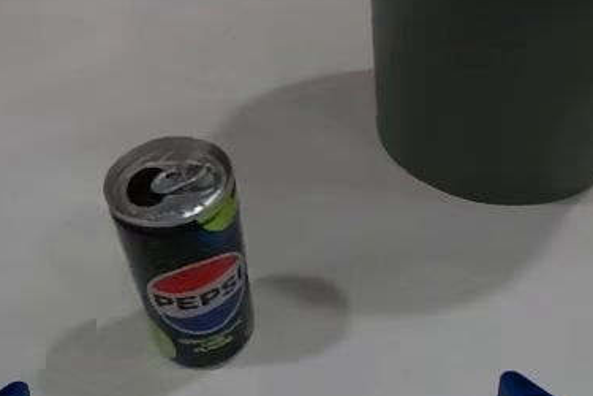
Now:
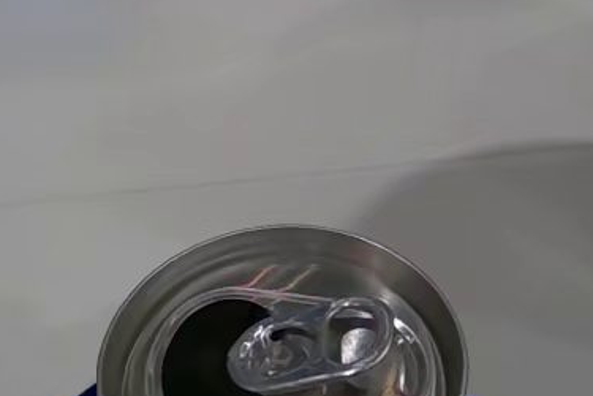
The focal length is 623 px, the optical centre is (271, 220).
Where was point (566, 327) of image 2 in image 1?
[327, 182]
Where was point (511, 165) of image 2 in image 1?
[300, 93]
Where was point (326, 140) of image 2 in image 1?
[181, 91]
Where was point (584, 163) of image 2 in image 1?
[343, 86]
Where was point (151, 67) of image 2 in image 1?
[42, 50]
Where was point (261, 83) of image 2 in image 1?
[129, 54]
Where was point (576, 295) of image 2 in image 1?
[333, 165]
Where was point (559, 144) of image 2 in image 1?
[329, 76]
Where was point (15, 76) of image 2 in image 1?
out of view
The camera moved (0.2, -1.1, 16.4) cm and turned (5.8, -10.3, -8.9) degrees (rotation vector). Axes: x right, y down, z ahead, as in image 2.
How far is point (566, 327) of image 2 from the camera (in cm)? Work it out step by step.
In image 1: (327, 182)
Lens distortion: small
Without the rotation = (327, 182) rotated by (-5.8, 10.3, 8.9) degrees = (443, 263)
Parallax in x = 443 − 566 = -123 px
Pixels from centre = 443 − 271 = 172 px
Depth = (focal length × move right − pixels from centre × move ahead) / parallax = (623 × 0.2 − 172 × 16.4) / (-123) = (124.6 − 2820.8) / (-123) = -2696.2 / (-123) = 21.9 cm
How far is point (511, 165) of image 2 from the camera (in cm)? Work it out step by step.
In image 1: (300, 93)
Lens distortion: small
Without the rotation = (300, 93) rotated by (-5.8, 10.3, 8.9) degrees = (428, 170)
Parallax in x = 428 − 511 = -83 px
Pixels from centre = 428 − 271 = 157 px
Depth = (focal length × move right − pixels from centre × move ahead) / parallax = (623 × 0.2 − 157 × 16.4) / (-83) = (124.6 − 2574.8) / (-83) = -2450.2 / (-83) = 29.5 cm
